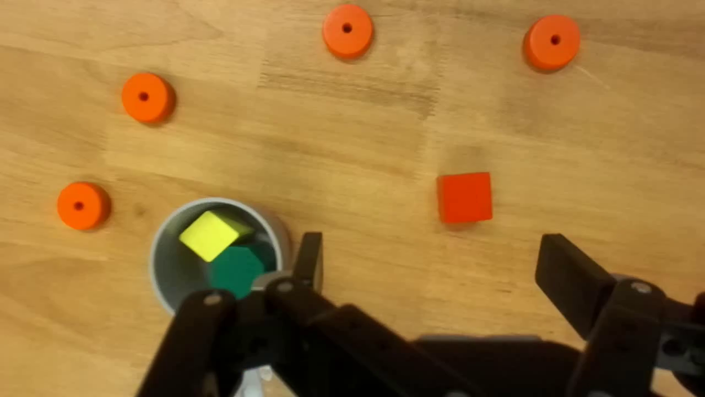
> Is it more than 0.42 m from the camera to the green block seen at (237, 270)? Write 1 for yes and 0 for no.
0
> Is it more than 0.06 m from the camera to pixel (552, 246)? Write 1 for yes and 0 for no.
1
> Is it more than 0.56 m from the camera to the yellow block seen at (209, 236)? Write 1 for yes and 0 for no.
0
